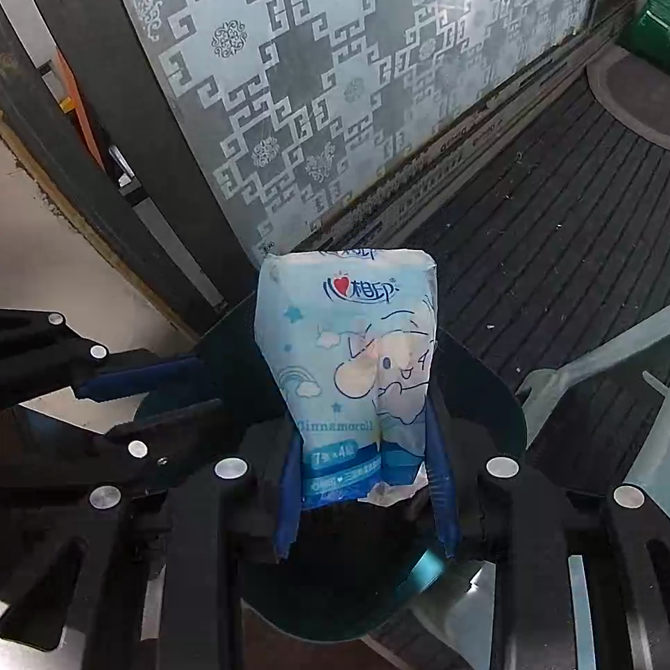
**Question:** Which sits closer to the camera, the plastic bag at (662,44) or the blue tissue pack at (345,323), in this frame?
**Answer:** the blue tissue pack

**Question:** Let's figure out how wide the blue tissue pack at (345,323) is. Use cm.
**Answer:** approx. 4 centimetres

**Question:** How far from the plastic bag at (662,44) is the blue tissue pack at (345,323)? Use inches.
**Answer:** approx. 50 inches

